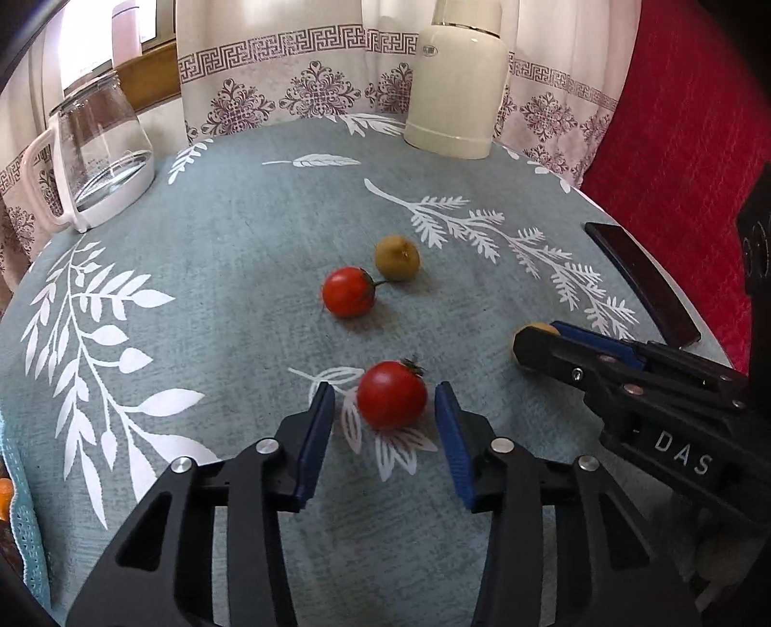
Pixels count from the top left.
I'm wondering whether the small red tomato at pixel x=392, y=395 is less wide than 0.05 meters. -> yes
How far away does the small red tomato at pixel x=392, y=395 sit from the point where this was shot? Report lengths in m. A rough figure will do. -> 0.11
